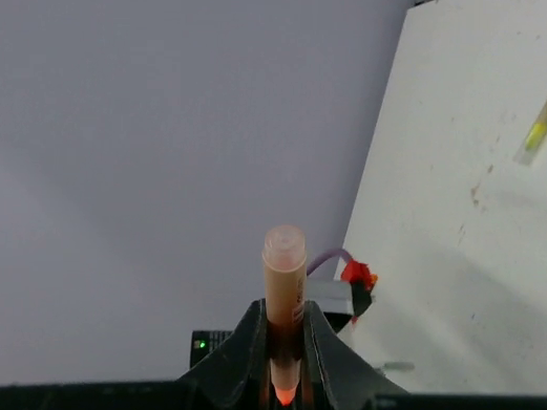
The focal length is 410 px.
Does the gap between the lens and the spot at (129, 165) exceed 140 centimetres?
No
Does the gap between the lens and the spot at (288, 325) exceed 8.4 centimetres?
Yes
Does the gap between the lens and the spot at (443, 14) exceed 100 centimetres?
No
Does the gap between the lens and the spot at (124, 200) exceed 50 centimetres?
Yes
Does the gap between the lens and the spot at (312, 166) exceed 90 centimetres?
No
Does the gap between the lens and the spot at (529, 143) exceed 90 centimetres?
No
